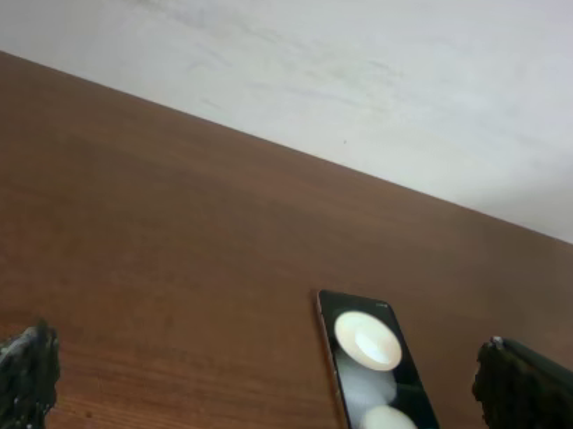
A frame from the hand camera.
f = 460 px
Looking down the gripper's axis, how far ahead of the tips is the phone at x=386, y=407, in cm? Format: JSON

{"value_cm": 14.2}

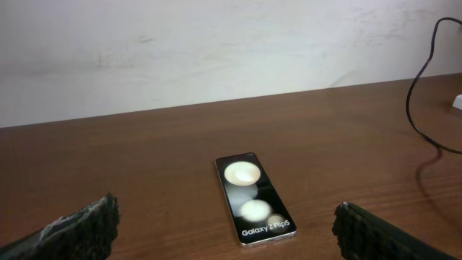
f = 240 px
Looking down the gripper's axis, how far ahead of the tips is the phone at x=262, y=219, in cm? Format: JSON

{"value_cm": 14.1}

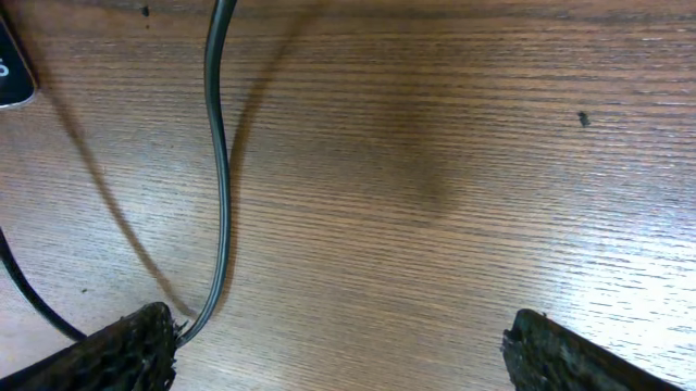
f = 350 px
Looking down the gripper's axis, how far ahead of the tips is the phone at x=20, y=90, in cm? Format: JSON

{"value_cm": 8.5}

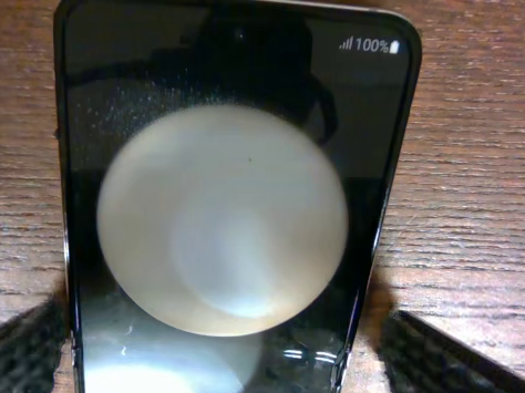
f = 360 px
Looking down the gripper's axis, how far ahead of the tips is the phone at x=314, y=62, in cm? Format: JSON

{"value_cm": 0.9}

